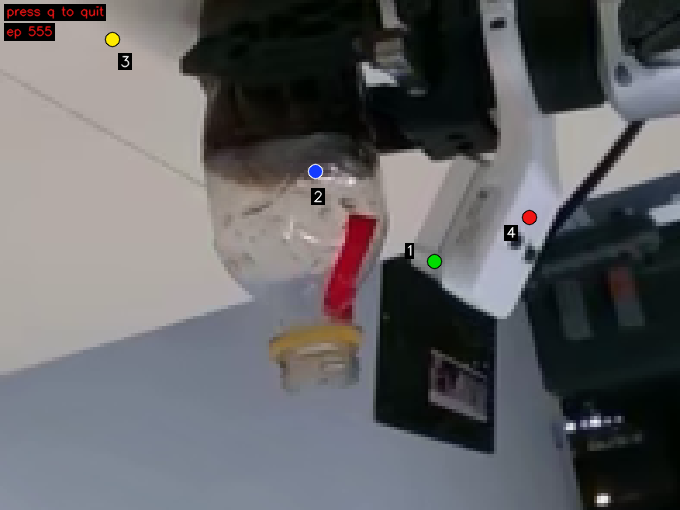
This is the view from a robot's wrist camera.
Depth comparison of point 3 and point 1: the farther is point 3.
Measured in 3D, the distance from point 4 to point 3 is 0.189 meters.
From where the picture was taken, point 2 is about 0.344 meters away.
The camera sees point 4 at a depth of 0.335 meters.
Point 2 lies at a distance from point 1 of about 0.050 meters.
